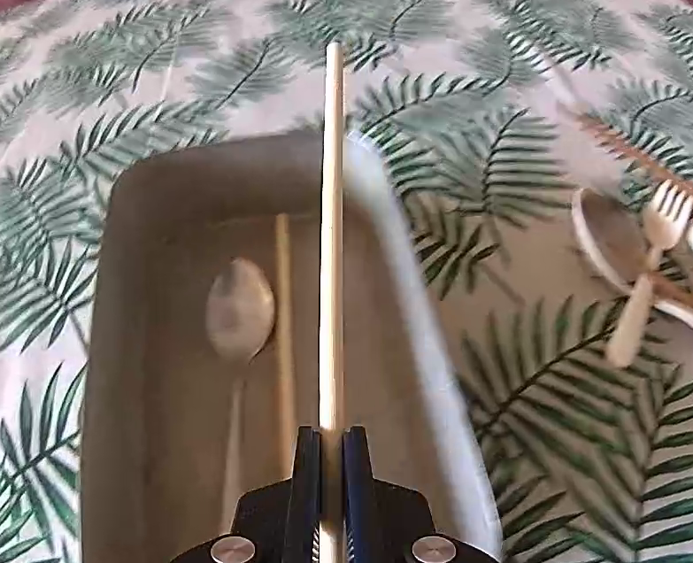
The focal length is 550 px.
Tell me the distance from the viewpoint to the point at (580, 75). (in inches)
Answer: 15.7 inches
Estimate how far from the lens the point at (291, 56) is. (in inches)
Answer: 15.6 inches
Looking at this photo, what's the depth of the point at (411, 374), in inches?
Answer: 9.0 inches
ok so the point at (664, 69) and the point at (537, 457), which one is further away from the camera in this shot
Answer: The point at (664, 69)
